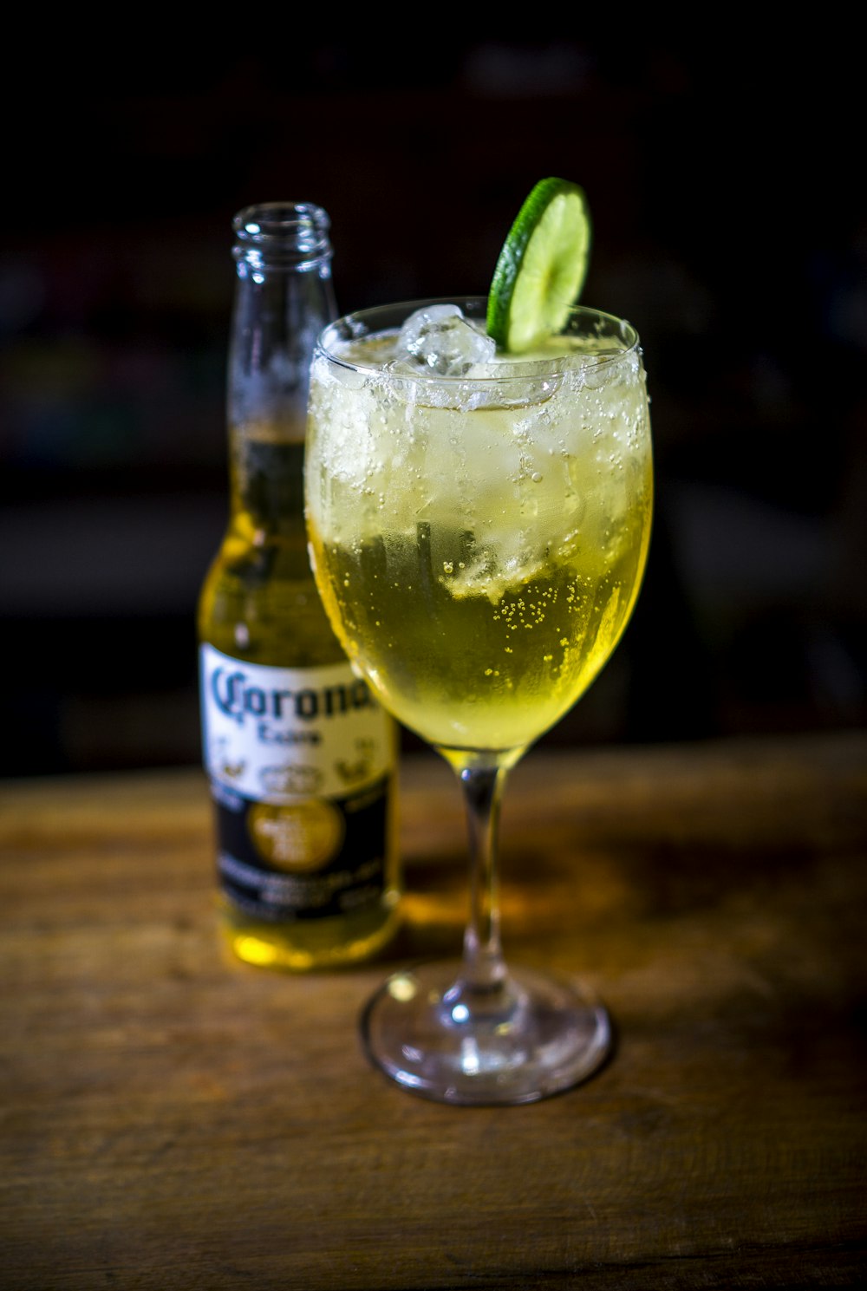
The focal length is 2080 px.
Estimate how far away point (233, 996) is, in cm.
62.8
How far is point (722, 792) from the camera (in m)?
0.73
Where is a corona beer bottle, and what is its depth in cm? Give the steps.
Location: (287, 647)
Endpoints: (261, 208), (307, 968)
Size in pixels = √((307 − 261)² + (968 − 208)²) = 761 px
True size ≈ 23.4 cm
Depth = focal length × true size ÷ size in pixels = 2080 × 23.4 ÷ 761 = 64.0 cm
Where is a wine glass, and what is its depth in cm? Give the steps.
Location: (480, 620)
Endpoints: (473, 303), (486, 1098)
Size in pixels = √((486 − 473)² + (1098 − 303)²) = 795 px
True size ≈ 21.2 cm
Depth = focal length × true size ÷ size in pixels = 2080 × 21.2 ÷ 795 = 55.5 cm
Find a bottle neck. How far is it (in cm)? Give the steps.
Location: (274, 353)
Endpoints: (264, 528), (287, 203)
Size in pixels = √((287 − 264)² + (528 − 203)²) = 326 px
True size ≈ 9.9 cm
Depth = focal length × true size ÷ size in pixels = 2080 × 9.9 ÷ 326 = 63.2 cm
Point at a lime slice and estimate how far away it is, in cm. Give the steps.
Location: (539, 266)
Endpoints: (511, 353), (568, 181)
Size in pixels = √((568 − 511)² + (353 − 181)²) = 181 px
True size ≈ 4.9 cm
Depth = focal length × true size ÷ size in pixels = 2080 × 4.9 ÷ 181 = 56.3 cm
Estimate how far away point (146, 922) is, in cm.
66.5
